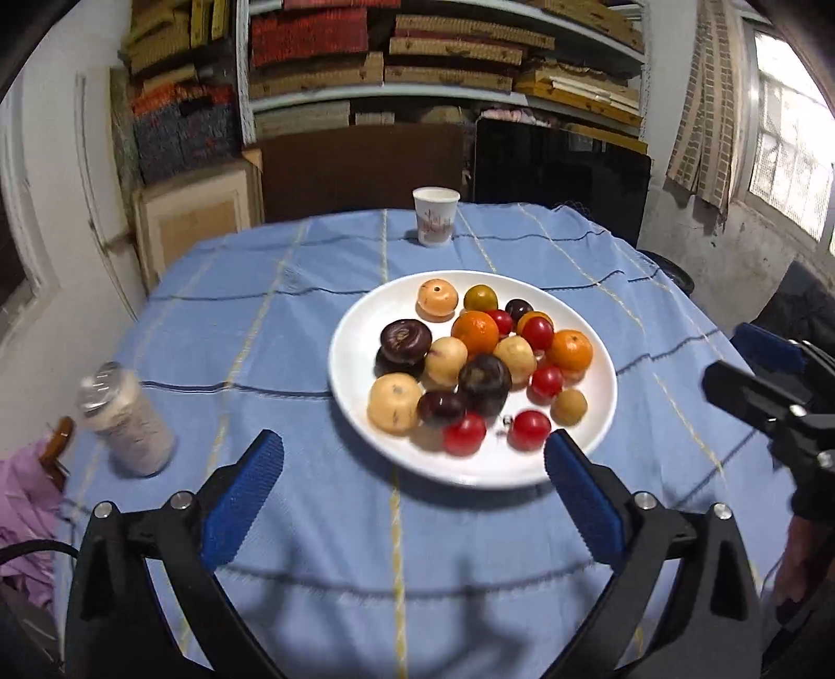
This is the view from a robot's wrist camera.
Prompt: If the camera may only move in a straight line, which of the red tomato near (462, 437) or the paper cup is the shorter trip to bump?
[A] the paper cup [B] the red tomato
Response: B

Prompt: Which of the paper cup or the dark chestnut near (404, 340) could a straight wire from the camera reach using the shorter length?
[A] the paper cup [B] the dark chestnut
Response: B

